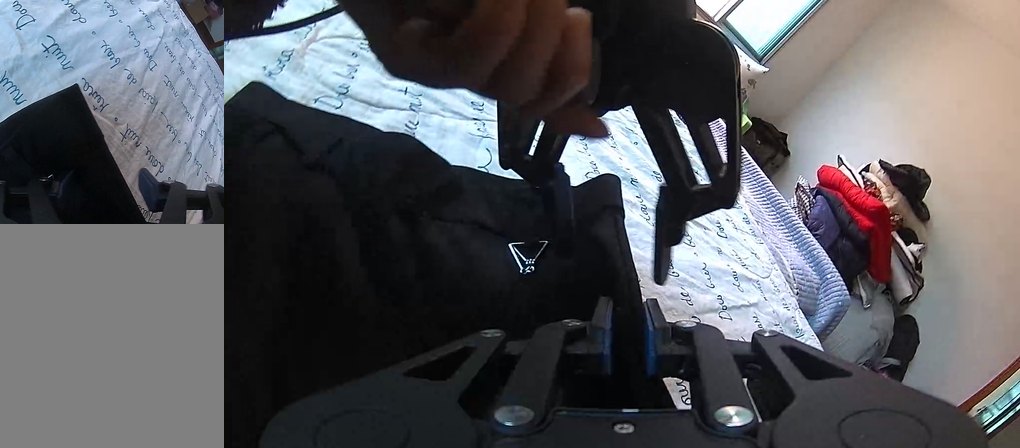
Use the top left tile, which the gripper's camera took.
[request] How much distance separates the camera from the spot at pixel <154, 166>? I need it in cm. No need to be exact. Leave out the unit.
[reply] 26
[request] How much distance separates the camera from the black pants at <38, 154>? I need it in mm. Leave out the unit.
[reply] 154
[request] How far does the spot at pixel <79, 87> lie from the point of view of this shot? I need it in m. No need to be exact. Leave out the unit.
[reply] 0.21
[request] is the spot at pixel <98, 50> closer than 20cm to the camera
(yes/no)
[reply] No.
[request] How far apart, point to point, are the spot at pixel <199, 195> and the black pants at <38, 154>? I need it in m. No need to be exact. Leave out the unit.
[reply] 0.12
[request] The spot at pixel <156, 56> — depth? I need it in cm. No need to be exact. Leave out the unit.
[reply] 32
